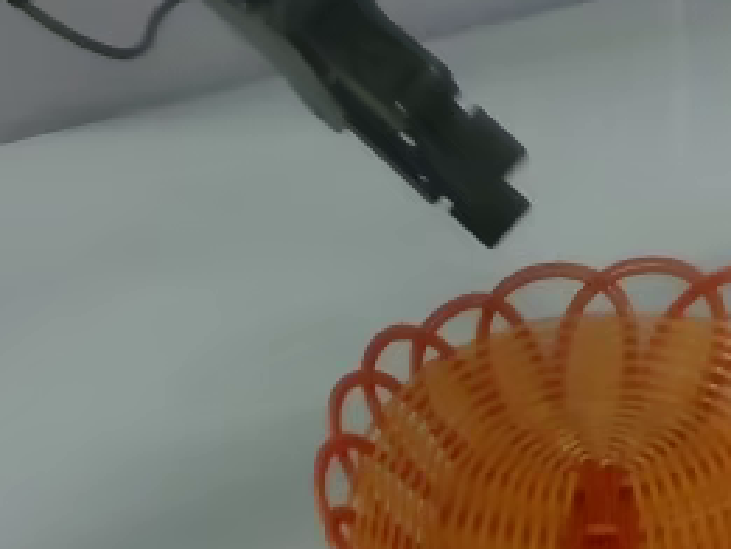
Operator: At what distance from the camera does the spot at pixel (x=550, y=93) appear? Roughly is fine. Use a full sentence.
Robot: From where the picture was taken, the spot at pixel (x=550, y=93) is about 81 cm away.
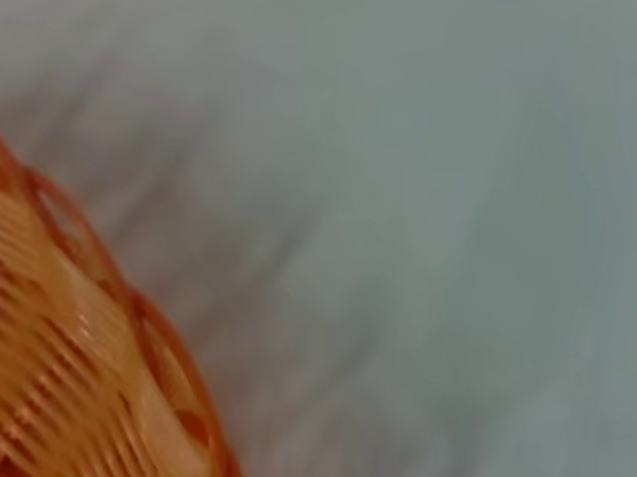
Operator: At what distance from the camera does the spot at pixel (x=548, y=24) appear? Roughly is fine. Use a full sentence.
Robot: From where the picture was taken, the spot at pixel (x=548, y=24) is about 25 cm away.
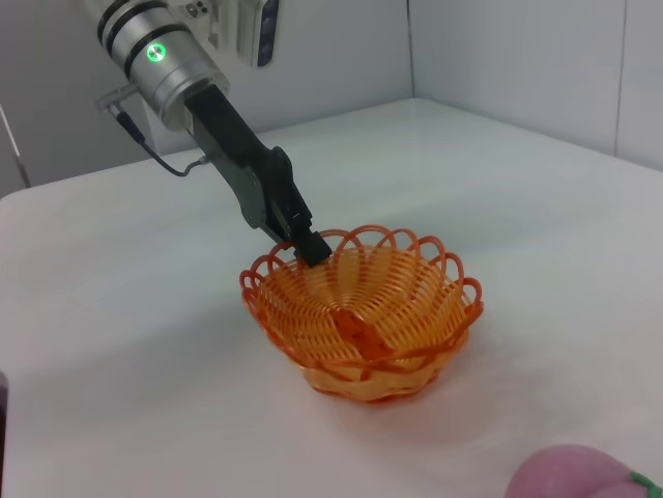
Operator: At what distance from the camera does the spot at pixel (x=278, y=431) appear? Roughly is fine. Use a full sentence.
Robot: From where the picture was taken, the spot at pixel (x=278, y=431) is about 33 cm away.
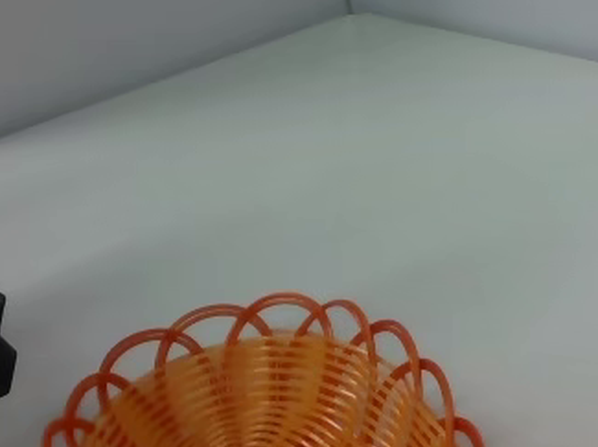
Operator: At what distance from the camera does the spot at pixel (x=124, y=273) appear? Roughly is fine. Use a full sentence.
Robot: From where the picture was taken, the spot at pixel (x=124, y=273) is about 58 cm away.
